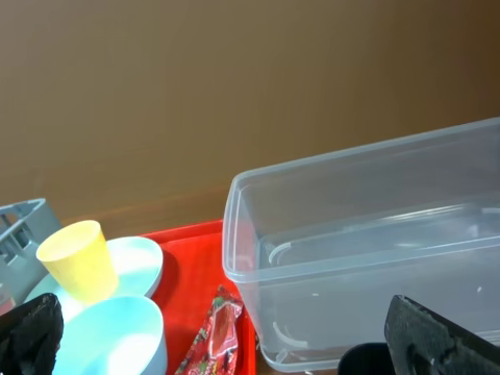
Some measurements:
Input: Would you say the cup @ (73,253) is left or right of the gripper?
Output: Left, no doubt.
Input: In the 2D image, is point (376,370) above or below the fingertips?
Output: In the 2D image, point (376,370) is below the fingertips.
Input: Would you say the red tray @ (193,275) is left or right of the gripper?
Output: Left, no doubt.
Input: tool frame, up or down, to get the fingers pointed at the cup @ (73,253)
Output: Move the gripper down.
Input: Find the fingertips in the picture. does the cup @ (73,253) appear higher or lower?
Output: The cup @ (73,253) is higher in the picture.
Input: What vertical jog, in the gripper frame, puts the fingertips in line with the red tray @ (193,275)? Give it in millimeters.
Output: Shift 200 mm down.
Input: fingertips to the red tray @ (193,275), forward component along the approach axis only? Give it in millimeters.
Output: 260 mm in the pointing direction.
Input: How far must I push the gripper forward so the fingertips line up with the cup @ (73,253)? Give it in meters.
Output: Looks like 0.226 m.
